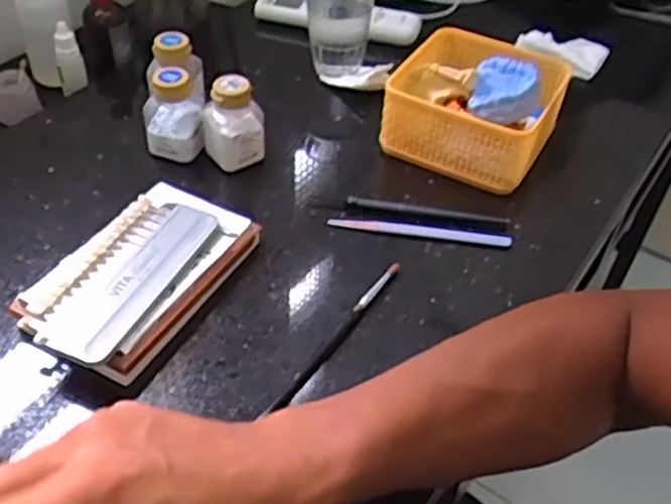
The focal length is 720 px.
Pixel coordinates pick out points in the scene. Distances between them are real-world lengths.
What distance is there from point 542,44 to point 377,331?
479 millimetres

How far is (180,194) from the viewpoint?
1.795ft

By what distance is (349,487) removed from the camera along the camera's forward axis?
1.112 feet

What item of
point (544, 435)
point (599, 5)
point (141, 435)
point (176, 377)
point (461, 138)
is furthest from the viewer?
point (599, 5)

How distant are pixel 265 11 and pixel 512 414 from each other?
562mm

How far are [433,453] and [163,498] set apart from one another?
0.467 ft

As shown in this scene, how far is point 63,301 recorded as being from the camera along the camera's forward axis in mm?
460

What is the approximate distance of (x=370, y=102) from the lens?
699mm

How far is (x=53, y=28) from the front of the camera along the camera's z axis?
674 mm

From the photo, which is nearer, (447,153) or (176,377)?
(176,377)

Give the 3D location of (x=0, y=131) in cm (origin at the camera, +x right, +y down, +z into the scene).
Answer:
(-30.9, -11.1, 66.1)

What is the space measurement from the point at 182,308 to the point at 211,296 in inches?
0.96

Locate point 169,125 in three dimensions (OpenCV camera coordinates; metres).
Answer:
(-0.137, -0.105, 0.592)

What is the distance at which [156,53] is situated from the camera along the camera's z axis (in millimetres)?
620

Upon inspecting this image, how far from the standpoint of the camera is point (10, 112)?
0.67 m

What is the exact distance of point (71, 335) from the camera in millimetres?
439

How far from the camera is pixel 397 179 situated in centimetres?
61.6

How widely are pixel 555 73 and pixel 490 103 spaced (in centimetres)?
11.0

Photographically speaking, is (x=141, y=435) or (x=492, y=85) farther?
(x=492, y=85)

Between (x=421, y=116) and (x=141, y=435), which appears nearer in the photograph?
(x=141, y=435)

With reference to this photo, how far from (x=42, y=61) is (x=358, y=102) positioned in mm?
311

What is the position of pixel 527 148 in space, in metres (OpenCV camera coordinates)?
(0.152, -0.082, 0.566)

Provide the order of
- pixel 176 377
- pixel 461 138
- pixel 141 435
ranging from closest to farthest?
pixel 141 435 < pixel 176 377 < pixel 461 138
